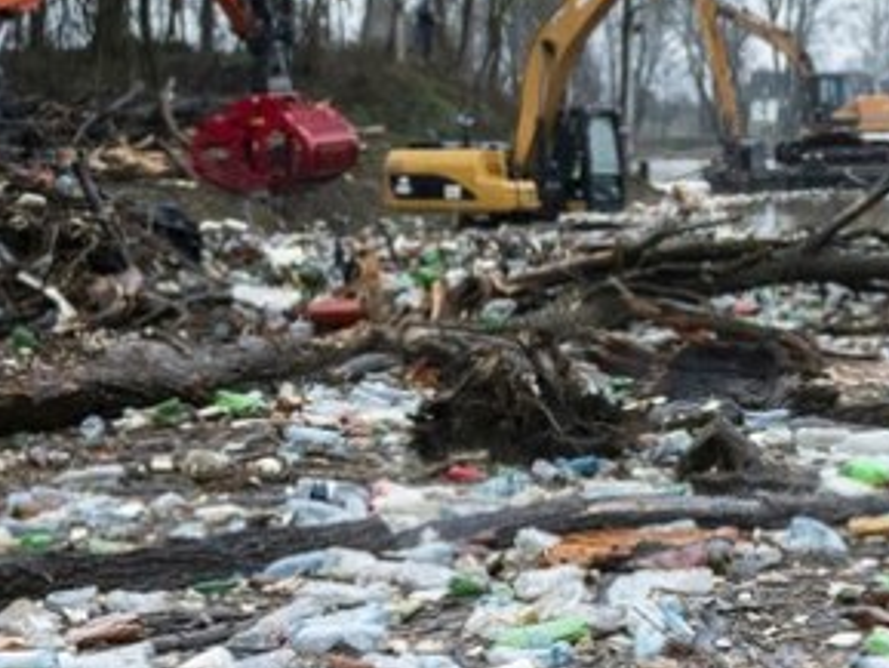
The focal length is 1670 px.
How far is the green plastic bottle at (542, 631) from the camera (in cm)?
371.7
